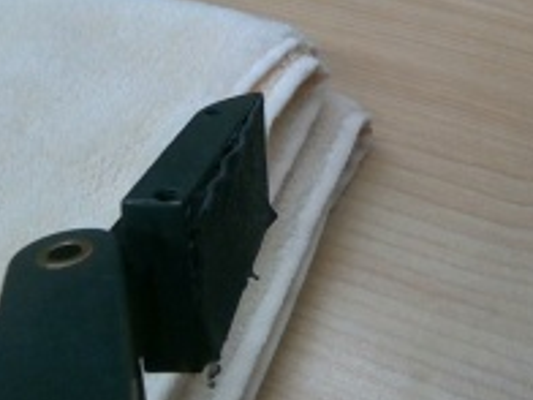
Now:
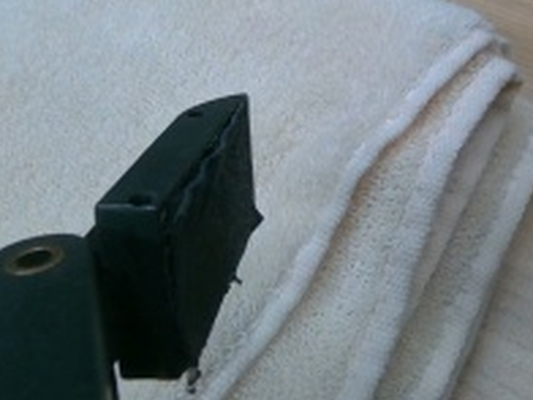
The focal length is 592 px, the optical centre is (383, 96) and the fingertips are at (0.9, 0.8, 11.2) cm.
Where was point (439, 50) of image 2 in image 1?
[259, 52]
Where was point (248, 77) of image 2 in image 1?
[114, 89]
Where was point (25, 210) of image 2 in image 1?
out of view
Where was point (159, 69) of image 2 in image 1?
[37, 89]
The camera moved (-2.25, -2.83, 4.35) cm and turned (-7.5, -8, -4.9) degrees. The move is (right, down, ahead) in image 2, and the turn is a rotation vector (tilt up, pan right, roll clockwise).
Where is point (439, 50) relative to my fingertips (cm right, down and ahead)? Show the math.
In image 1: (259, 52)
Lens distortion: small
Corrected for the turn = (259, 52) rotated by (7.5, 8, 4.9) degrees = (349, -33)
Shift in x = 349 - 439 = -90 px
Pixels from centre = 349 - 383 = -34 px
Depth = (focal length * move right - pixels from centre * move ahead) / shift = (592 * (-2.25) - (-34) * 4.35) / (-90) = (-1332 - (-147.9)) / (-90) = -1184.1 / (-90) = 13.2 cm
Right of the camera = (x - centre x) * depth / focal length = (439 - 383) * 13.2 / 592 = 1.2 cm
Down from the camera = (y - centre y) * depth / focal length = (50 - 96) * 13.2 / 592 = -1.0 cm
From the fingertips = (right, down, depth) - fingertips = (1.2, -1.0, 13.2) - (0.9, 0.8, 11.2) = (0.3, -1.8, 2.0) cm
Between the fingers? no
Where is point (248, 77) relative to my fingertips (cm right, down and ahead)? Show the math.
In image 1: (114, 89)
Lens distortion: small
Corrected for the turn = (114, 89) rotated by (7.5, 8, 4.9) degrees = (210, -5)
Shift in y = -5 - 77 = -82 px
Pixels from centre = -5 - 96 = -101 px
Depth = (focal length * move down - pixels from centre * move ahead) / shift = (592 * (-2.83) - (-101) * 4.35) / (-82) = (-1675.36 - (-439.35)) / (-82) = -1236.01 / (-82) = 15.1 cm
Right of the camera = (x - centre x) * depth / focal length = (248 - 383) * 15.1 / 592 = -3.4 cm
Down from the camera = (y - centre y) * depth / focal length = (77 - 96) * 15.1 / 592 = -0.5 cm
From the fingertips = (right, down, depth) - fingertips = (-3.4, -0.5, 15.1) - (0.9, 0.8, 11.2) = (-4.3, -1.3, 3.9) cm
Between the fingers? no
